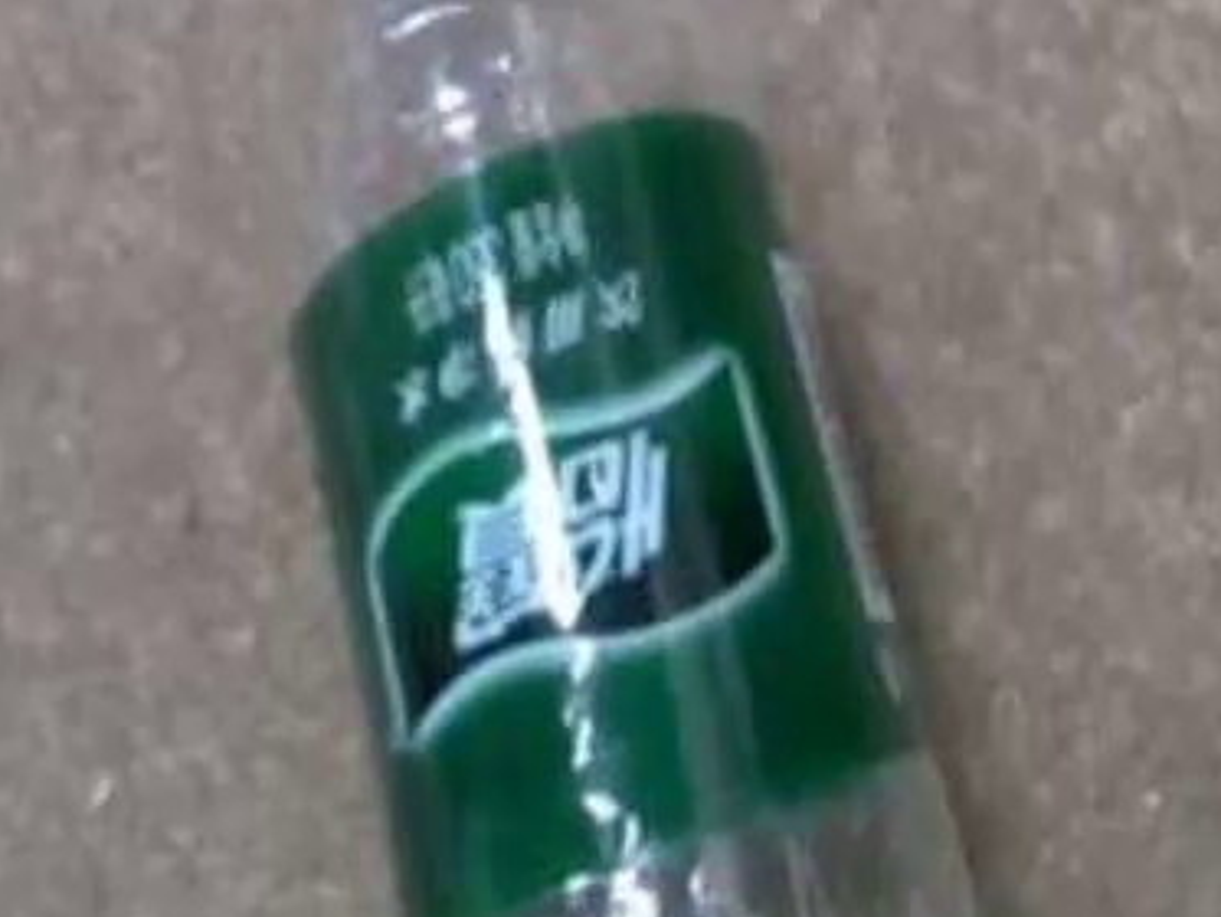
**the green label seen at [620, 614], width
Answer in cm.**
5.5 centimeters wide.

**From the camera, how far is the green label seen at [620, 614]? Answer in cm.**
I'd estimate 16.4 centimeters.

